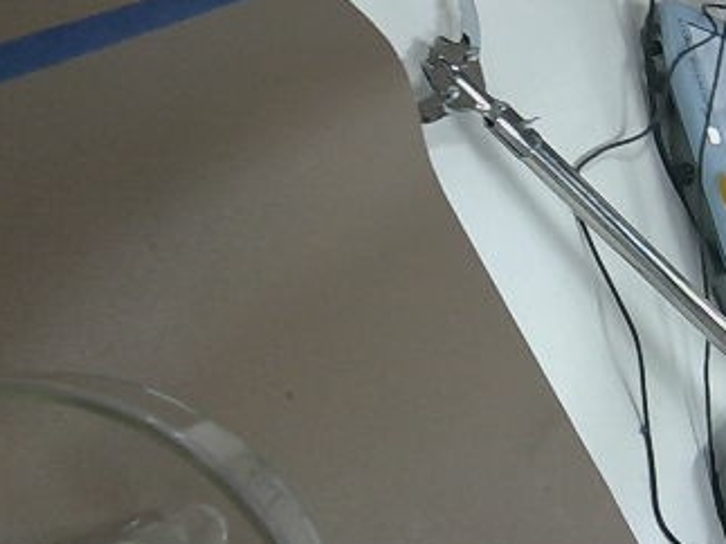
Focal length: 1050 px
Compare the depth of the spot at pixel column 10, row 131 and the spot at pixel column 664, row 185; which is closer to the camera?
The spot at pixel column 10, row 131, I think.
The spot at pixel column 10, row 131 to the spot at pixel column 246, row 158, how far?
Roughly 7.5cm in a straight line.
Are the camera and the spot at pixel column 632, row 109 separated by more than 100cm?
no
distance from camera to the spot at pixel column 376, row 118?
It's about 37.6cm away.
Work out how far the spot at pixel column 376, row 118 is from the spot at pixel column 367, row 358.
About 9.2cm.
